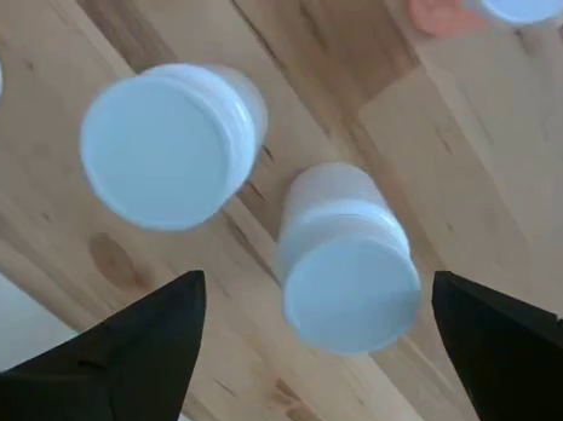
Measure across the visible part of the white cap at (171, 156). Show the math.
Physical size: about 3.4 cm
Opposite edges: (143, 76), (196, 224)
Apparent size = sqrt((196 - 143)^2 + (224 - 76)^2) = 157 px
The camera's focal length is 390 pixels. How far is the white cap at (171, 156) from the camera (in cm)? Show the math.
Distance = focal length * physical size / apparent size = 390 * 3.4 / 157 = 8.4 cm
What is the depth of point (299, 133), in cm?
15.4
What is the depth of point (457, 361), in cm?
9.4
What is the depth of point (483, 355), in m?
0.083
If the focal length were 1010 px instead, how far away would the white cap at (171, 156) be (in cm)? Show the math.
Distance = focal length * physical size / apparent size = 1010 * 3.4 / 157 = 21.9 cm
